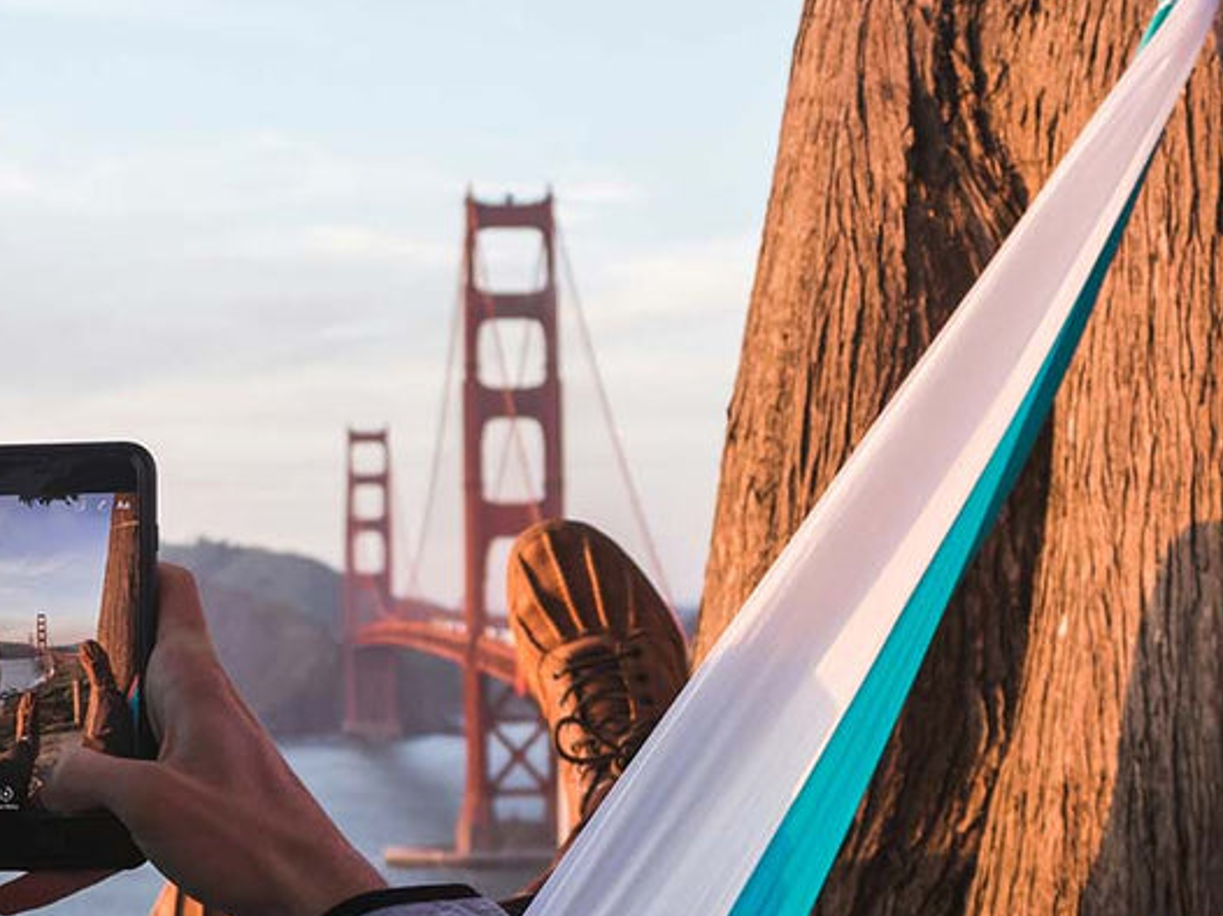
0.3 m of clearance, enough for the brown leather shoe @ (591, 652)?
yes
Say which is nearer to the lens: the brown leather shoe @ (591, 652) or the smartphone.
the smartphone
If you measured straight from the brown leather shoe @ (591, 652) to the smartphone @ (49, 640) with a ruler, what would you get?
1.47 m
